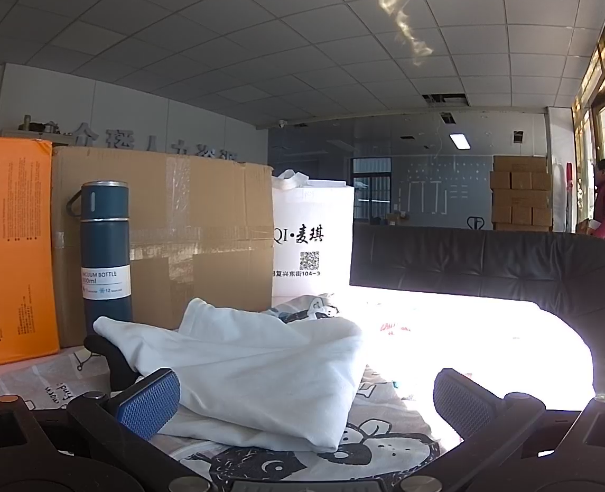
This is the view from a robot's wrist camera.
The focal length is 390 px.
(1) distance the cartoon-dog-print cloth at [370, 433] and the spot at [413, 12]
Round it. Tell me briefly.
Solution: About 328 centimetres.
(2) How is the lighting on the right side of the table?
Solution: Very bright and overexposed.
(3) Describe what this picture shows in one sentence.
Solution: A gripper reaches toward a table with a crumpled white cloth, a dark blue bottle, a cardboard box and a white bag on it, with a black sofa behind.
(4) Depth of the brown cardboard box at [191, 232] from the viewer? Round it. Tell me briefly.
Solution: 61 centimetres, roughly.
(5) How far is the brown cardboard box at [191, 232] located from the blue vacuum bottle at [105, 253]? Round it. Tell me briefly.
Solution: approx 19 centimetres
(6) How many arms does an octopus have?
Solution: An octopus has eight arms.
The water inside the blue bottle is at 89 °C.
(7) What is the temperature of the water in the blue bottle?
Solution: The water in the blue bottle is at 89 °C.
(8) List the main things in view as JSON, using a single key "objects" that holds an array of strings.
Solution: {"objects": ["vacuum bottle", "cardboard boxes", "orange box or panel", "white bag", "white cloth", "printed tablecloth", "black sofa", "gripper fingers"]}
